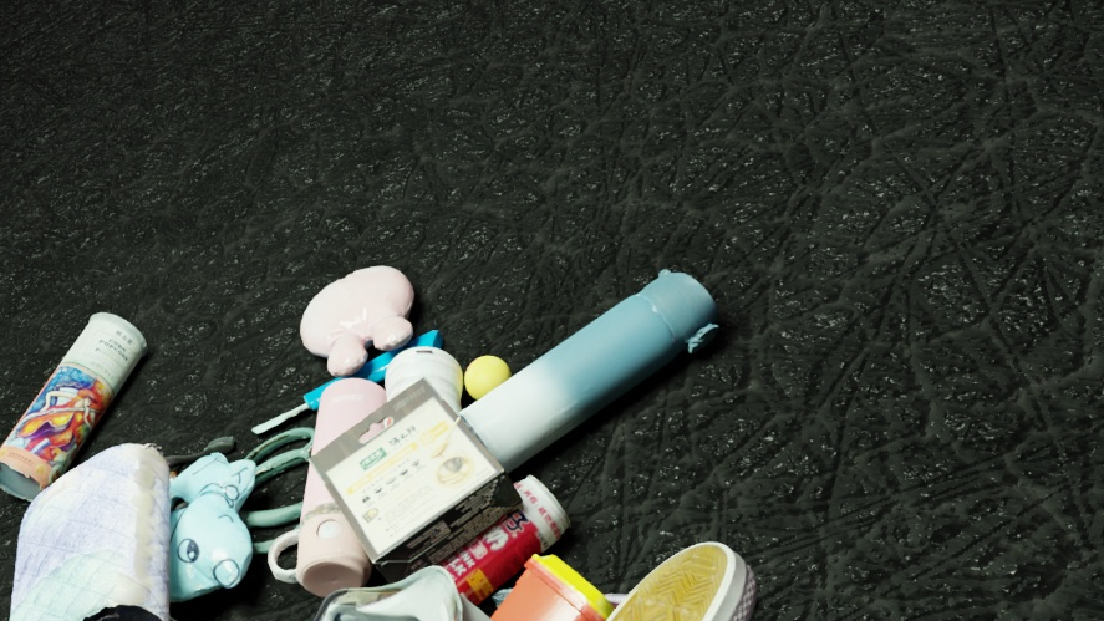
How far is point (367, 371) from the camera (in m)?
1.072
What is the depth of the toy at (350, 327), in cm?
110.4
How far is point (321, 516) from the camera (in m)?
0.917
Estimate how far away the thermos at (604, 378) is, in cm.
91.5
